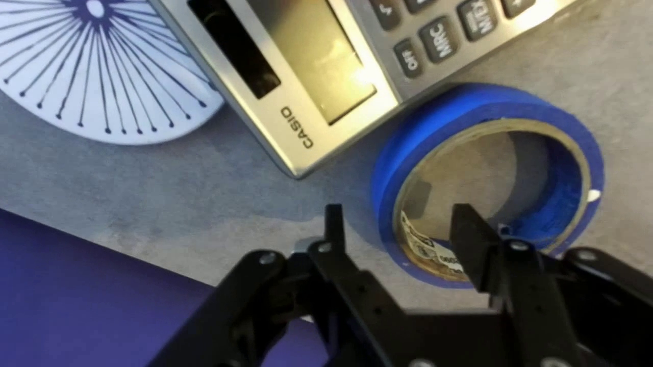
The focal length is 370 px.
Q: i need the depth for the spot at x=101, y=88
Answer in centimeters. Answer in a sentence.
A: The z-distance from the camera to the spot at x=101, y=88 is 14.0 cm.
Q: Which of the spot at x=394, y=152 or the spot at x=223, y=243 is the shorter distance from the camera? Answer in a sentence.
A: Of the spot at x=223, y=243 and the spot at x=394, y=152, the one nearer the lens is the spot at x=394, y=152.
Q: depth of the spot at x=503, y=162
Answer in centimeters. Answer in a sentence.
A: Along the camera's viewing axis, the spot at x=503, y=162 is 17.1 cm out.
